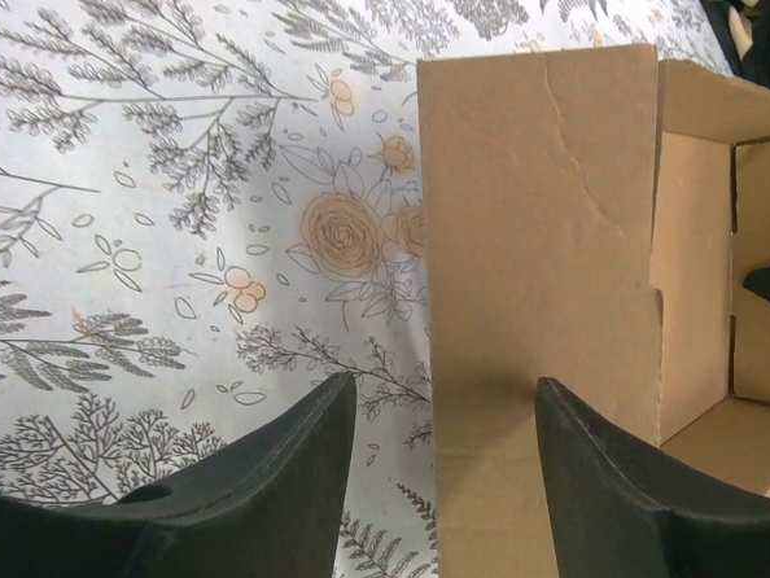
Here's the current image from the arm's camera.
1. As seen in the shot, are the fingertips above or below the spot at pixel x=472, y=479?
The fingertips appear above the spot at pixel x=472, y=479 in the shot.
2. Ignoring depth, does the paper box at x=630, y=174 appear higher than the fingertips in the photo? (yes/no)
Yes.
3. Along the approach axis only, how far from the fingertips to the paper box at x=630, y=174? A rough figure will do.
Still 0.04 m.
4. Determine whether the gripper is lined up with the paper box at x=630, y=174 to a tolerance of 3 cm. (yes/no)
No
